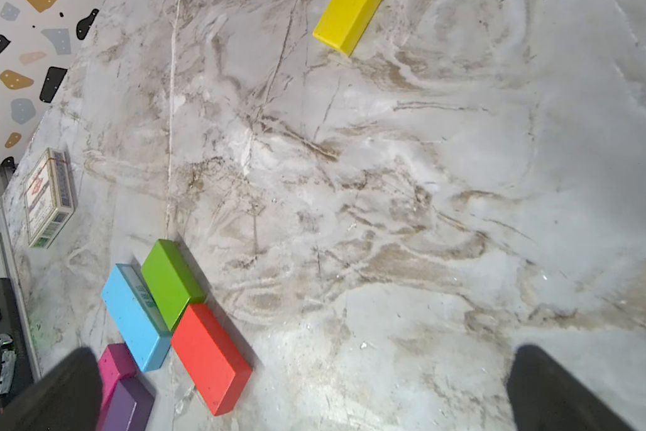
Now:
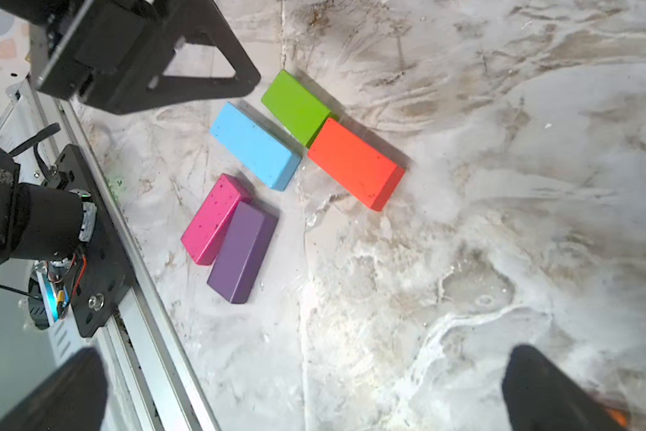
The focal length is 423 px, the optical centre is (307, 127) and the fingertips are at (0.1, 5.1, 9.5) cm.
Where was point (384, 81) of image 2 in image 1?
[241, 263]
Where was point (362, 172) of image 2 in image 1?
[210, 374]
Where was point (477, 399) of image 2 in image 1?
out of view
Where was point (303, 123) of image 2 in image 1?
[170, 304]
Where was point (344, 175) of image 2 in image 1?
[196, 374]
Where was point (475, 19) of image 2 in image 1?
[313, 211]
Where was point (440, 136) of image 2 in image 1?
[280, 337]
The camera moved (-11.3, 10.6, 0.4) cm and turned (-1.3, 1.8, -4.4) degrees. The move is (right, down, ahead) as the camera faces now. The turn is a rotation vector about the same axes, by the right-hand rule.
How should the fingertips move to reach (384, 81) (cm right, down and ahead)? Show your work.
In image 1: (241, 263)
Lens distortion: small
Corrected for the turn = (241, 263) rotated by (1.3, -1.8, 4.4) degrees = (218, 247)
Parallax in x = 218 − 384 = -166 px
Pixels from centre = 218 − 307 = -89 px
Depth = (focal length × move right − pixels from centre × move ahead) ÷ parallax = (423 × (-11.3) − (-89) × 0.4) ÷ (-166) = (-4779.9 − (-35.6)) ÷ (-166) = -4744.3 ÷ (-166) = 28.6 cm
Right of the camera ≈ 5.2 cm
Down from the camera ≈ -2.9 cm
Offset = (right, down, depth) − fingertips = (5.2, -2.9, 28.6) − (0.1, 5.1, 9.5) = (5.1, -8.0, 19.1) cm
Between the fingers? no
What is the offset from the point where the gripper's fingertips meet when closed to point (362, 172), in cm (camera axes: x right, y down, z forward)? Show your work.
In image 1: (210, 374)
Lens distortion: small
Corrected for the turn = (210, 374) rotated by (1.3, -1.8, 4.4) degrees = (179, 355)
Parallax in x = 179 − 362 = -183 px
Pixels from centre = 179 − 307 = -128 px
Depth = (focal length × move right − pixels from centre × move ahead) ÷ parallax = (423 × (-11.3) − (-128) × 0.4) ÷ (-183) = (-4779.9 − (-51.2)) ÷ (-183) = -4728.7 ÷ (-183) = 25.8 cm
Right of the camera ≈ 3.4 cm
Down from the camera ≈ 2.6 cm
Offset = (right, down, depth) − fingertips = (3.4, 2.6, 25.8) − (0.1, 5.1, 9.5) = (3.3, -2.5, 16.3) cm
Between the fingers? no
